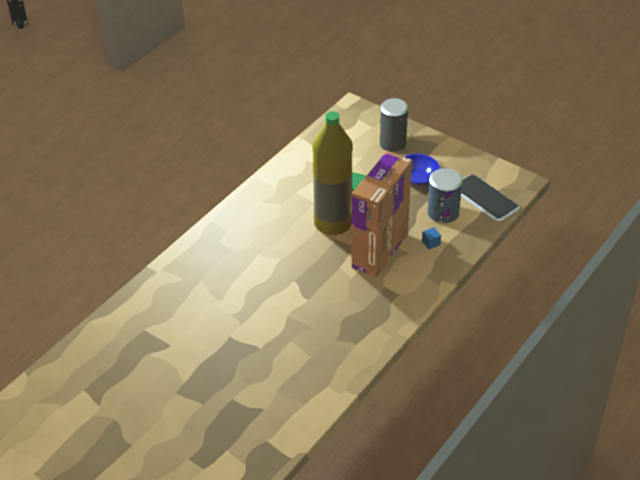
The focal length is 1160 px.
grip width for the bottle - 9 centimeters.
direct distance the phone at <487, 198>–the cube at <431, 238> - 21 centimeters.
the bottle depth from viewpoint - 252 centimeters.
